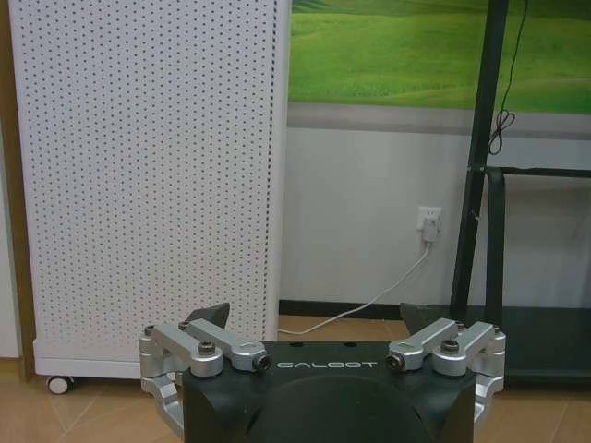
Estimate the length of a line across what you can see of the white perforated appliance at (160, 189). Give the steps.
Real size ≈ 54.4 cm
Endpoints: (25, 189), (280, 189)
Apparent size = 280 − 25 = 255 px
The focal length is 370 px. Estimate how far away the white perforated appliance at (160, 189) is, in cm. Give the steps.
Depth = focal length × real size / apparent size = 370 × 54.4 / 255 = 78.9 cm
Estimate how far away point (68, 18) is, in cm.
71.1
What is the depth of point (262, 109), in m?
0.740
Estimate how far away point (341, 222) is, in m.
1.312
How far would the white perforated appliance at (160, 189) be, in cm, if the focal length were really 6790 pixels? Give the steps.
Depth = focal length × real size / apparent size = 6790 × 54.4 / 255 = 1448.5 cm
